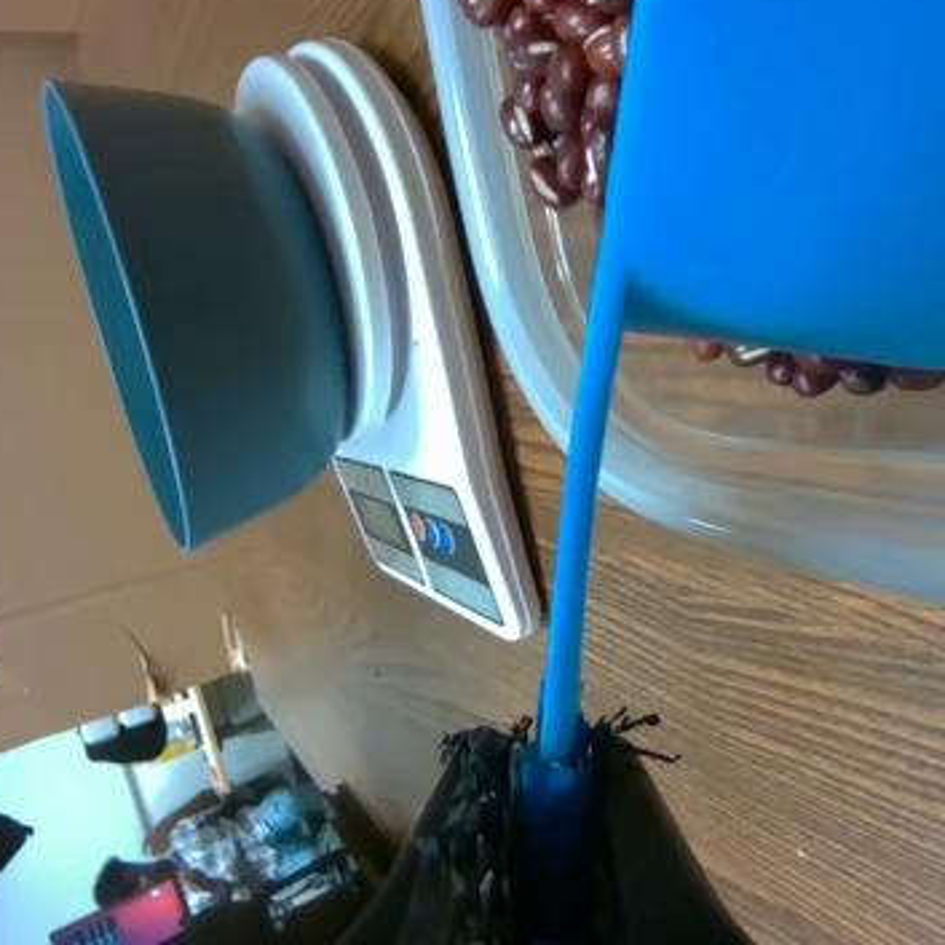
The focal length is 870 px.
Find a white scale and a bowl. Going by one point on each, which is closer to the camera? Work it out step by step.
White scale: at (424, 477), depth ≈ 32.0 cm
Bowl: at (196, 234), depth ≈ 24.9 cm
Compare the depths: 24.9 < 32.0
Closer: bowl
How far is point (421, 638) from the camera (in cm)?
45.0
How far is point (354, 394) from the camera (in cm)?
30.6
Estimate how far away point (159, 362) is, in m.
0.24
